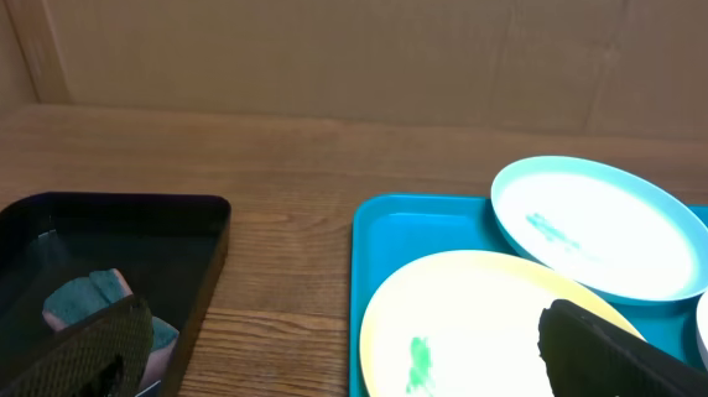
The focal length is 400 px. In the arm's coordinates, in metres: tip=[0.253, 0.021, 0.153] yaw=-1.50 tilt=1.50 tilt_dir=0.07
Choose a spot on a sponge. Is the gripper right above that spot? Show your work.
Sponge: at (87, 298)
Spot straight below the gripper: below the image
Error right in the image ~ -0.165 m
Error up in the image ~ 0.119 m
Image right, in the arm's axes = (cos(yaw), sin(yaw)) = (cos(-1.50), sin(-1.50)) = (0.071, -0.997)
Image up, in the arm's axes = (-sin(yaw), cos(yaw)) = (0.997, 0.071)
Move = error right * image right + error up * image up = -0.165 * (0.071, -0.997) + 0.119 * (0.997, 0.071) = (0.107, 0.173) m
Target = tip + move = (0.253, 0.021) + (0.107, 0.173) = (0.360, 0.194) m
Distance to move = sqrt(0.107**2 + 0.173**2) = 0.203 m
Lined up (within 0.02 m)? 0.203 >= 0.02, so no
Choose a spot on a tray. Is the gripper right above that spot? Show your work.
Tray: at (376, 260)
Spot straight below the gripper: below the image
Error right in the image ~ 0.032 m
Error up in the image ~ 0.196 m
Image right, in the arm's axes = (cos(yaw), sin(yaw)) = (cos(-1.50), sin(-1.50)) = (0.071, -0.997)
Image up, in the arm's axes = (-sin(yaw), cos(yaw)) = (0.997, 0.071)
Move = error right * image right + error up * image up = 0.032 * (0.071, -0.997) + 0.196 * (0.997, 0.071) = (0.198, -0.018) m
Target = tip + move = (0.253, 0.021) + (0.198, -0.018) = (0.451, 0.003) m
Distance to move = sqrt(0.198**2 + (-0.018)**2) = 0.199 m
Lined up (within 0.02 m)? 0.199 >= 0.02, so no
